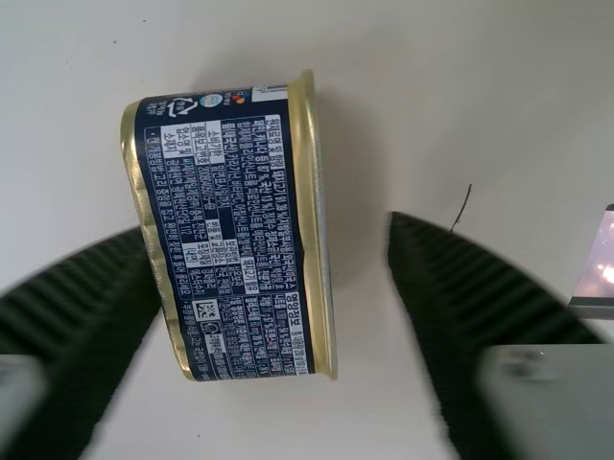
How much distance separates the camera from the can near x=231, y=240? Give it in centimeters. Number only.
10.1
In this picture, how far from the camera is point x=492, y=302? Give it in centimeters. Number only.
8.2
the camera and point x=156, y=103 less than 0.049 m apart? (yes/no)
No.
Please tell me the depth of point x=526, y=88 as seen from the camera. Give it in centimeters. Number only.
14.9
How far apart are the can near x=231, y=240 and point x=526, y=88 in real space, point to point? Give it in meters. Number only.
0.132
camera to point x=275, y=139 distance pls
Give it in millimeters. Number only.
93
